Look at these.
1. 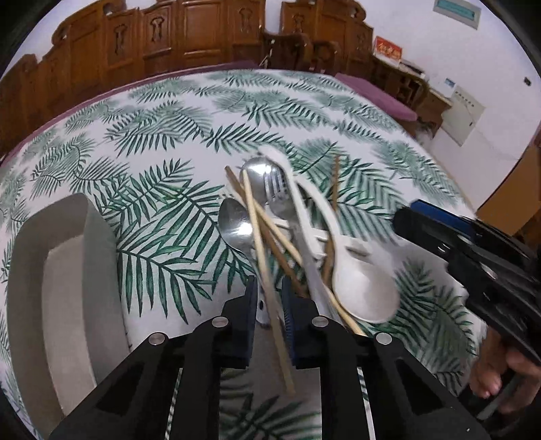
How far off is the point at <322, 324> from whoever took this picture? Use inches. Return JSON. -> {"result_in": 3.0}
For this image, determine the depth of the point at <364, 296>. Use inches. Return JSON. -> {"result_in": 5.7}
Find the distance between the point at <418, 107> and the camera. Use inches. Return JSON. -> {"result_in": 32.5}
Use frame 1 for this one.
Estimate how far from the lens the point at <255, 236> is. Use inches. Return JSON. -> {"result_in": 6.5}
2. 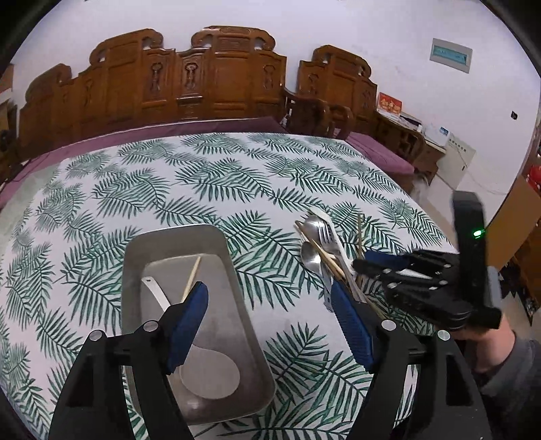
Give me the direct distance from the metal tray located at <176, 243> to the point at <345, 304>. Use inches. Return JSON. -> {"result_in": 8.6}
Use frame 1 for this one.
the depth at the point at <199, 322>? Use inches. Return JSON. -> {"result_in": 5.3}
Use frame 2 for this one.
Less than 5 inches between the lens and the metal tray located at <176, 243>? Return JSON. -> {"result": false}
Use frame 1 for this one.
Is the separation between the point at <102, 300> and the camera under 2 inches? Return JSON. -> {"result": false}
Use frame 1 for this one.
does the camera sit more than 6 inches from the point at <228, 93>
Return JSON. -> {"result": true}
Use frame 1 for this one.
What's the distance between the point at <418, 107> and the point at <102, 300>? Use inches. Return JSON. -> {"result_in": 56.8}
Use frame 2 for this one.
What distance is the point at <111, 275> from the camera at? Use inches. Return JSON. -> {"result_in": 8.7}
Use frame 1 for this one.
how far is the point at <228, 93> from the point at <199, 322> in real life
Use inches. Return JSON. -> {"result_in": 16.0}
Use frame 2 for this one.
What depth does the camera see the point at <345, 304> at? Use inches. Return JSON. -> {"result_in": 4.0}
